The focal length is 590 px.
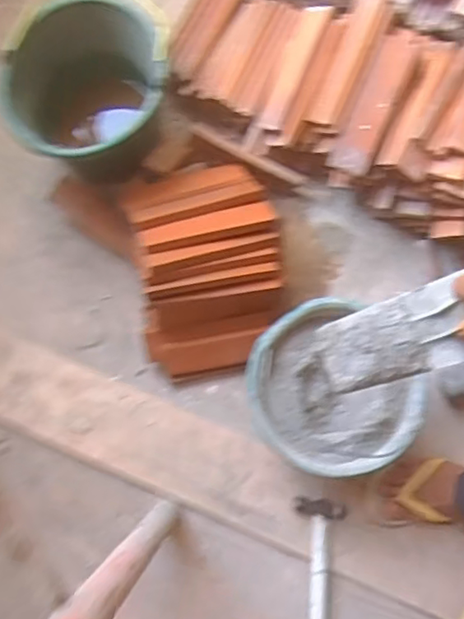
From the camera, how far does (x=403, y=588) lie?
103.0 centimetres

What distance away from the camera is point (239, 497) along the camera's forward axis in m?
1.055

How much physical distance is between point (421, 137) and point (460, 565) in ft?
2.381

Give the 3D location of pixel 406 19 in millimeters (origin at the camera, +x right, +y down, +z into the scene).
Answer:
(305, -508, 1037)

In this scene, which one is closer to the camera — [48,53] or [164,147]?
[48,53]

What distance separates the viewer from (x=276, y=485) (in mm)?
1061

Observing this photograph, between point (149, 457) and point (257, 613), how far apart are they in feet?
1.053

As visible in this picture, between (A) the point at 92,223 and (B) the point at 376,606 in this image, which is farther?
(A) the point at 92,223

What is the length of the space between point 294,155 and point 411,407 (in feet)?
1.640

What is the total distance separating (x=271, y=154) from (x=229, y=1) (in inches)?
13.21

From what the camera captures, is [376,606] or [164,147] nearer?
[376,606]

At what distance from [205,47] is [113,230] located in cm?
40.1

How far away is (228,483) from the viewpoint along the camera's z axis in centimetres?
105.9

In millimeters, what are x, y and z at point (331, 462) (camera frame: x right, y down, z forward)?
(153, 234, 917)

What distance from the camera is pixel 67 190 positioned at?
1105 millimetres

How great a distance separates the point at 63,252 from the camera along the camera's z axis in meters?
1.146

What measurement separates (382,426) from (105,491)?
0.493 meters

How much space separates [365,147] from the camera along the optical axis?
101.3 cm

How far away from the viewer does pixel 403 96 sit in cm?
100.4

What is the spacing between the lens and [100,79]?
3.670 feet

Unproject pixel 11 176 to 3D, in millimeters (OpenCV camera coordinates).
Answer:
(-443, -268, 1164)
